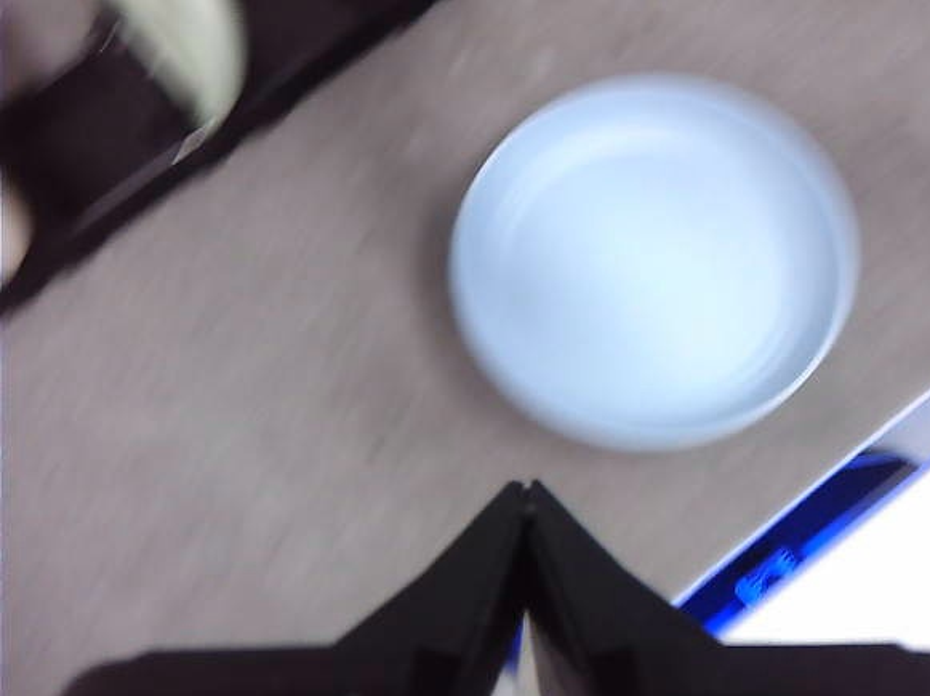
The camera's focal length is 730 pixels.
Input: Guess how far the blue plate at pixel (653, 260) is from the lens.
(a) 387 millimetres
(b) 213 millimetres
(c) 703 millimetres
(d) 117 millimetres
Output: a
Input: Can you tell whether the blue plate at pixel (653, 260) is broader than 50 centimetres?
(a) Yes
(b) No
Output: b
